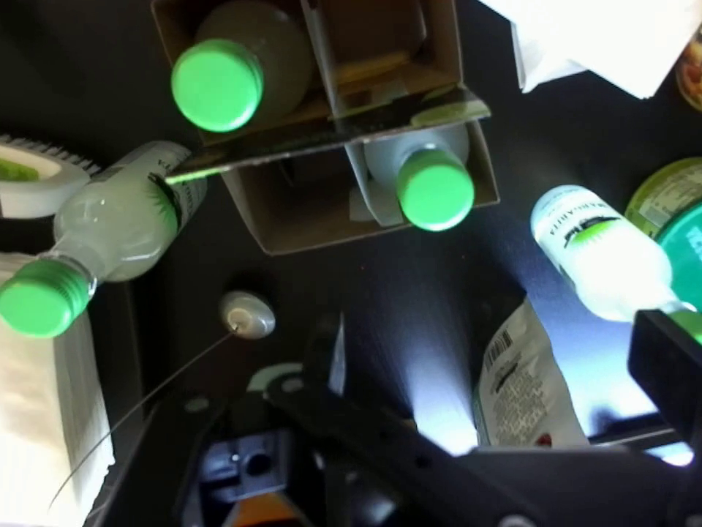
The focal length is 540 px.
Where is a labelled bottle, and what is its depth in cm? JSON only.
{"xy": [608, 258], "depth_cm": 27.7}
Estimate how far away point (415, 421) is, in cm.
44.9
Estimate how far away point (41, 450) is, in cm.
31.9
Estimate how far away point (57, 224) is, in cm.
24.1
